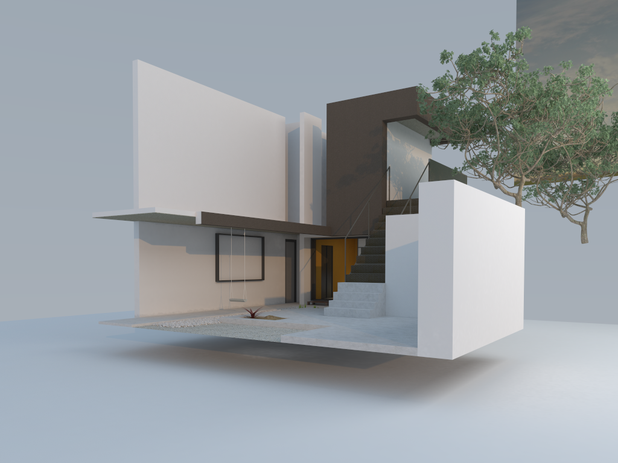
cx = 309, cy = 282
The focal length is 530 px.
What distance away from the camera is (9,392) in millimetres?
7860

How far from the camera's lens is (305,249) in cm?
1617

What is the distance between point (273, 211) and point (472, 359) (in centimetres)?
792

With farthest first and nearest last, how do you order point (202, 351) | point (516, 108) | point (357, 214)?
point (357, 214) > point (516, 108) > point (202, 351)

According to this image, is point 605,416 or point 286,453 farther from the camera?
point 605,416

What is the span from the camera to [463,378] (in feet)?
29.2

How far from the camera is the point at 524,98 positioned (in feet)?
38.2

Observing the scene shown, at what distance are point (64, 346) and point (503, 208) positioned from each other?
9.92 m

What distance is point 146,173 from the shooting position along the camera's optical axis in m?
12.2

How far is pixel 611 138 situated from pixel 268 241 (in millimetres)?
10721

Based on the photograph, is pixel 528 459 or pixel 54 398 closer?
pixel 528 459

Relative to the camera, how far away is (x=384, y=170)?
14.4m

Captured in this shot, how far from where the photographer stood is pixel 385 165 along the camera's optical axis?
47.3 feet

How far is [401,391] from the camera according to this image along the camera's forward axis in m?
7.94

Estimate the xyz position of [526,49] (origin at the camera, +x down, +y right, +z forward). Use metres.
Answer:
(-10.32, 9.67, 23.68)

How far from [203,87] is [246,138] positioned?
1.96 metres

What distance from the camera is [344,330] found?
30.2 feet

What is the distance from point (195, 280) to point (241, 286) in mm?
1775

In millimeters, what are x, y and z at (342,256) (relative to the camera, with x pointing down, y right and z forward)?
(-856, 1133, 18022)

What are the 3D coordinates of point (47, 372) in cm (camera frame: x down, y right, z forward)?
(159, -457, 933)

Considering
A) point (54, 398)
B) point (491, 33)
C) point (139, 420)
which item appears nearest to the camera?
point (139, 420)

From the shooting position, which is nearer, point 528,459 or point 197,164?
point 528,459

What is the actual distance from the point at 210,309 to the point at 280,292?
3.08m
